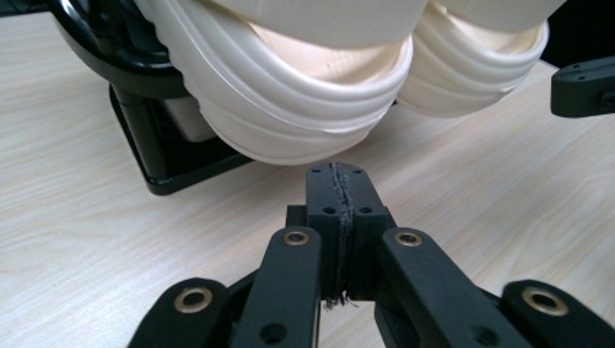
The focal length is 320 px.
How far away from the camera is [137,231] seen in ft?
0.694

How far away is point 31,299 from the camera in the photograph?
17.7cm

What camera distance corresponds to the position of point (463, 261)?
222 millimetres

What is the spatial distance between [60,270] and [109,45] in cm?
13.8

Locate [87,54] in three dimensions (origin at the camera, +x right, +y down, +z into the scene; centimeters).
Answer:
(-11.1, -6.1, 15.8)

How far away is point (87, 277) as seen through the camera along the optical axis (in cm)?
18.8

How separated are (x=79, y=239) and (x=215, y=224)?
0.086 metres

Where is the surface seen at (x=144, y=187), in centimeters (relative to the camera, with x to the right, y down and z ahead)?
(-12.2, 1.0, 23.5)

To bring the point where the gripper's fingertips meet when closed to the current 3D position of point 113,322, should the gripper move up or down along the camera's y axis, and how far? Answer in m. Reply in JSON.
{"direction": "down", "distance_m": 0.075}

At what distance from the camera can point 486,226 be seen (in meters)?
0.244

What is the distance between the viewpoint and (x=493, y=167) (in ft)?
0.950

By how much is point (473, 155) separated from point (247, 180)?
0.693ft

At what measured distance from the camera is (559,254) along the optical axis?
23.4 centimetres

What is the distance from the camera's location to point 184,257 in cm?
20.3

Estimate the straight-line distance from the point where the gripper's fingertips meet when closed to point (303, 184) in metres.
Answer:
0.141

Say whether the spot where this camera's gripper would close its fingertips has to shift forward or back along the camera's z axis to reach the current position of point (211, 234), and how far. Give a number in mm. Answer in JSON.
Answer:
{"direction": "forward", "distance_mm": 102}

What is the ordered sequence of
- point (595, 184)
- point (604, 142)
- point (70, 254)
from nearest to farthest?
1. point (70, 254)
2. point (595, 184)
3. point (604, 142)

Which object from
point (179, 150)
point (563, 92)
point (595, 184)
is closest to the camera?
point (563, 92)

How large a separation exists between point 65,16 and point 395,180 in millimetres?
238

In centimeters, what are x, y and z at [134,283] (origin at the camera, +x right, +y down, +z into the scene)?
(-10.5, 6.6, 18.9)

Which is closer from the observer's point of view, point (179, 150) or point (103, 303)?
point (103, 303)

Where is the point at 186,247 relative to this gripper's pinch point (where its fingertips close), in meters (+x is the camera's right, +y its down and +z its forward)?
(-0.090, 0.041, 0.094)

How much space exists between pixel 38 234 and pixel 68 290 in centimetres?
5.0

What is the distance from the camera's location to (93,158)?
0.814 ft

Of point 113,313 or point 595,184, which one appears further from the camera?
point 595,184

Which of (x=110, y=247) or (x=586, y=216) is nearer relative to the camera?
(x=110, y=247)
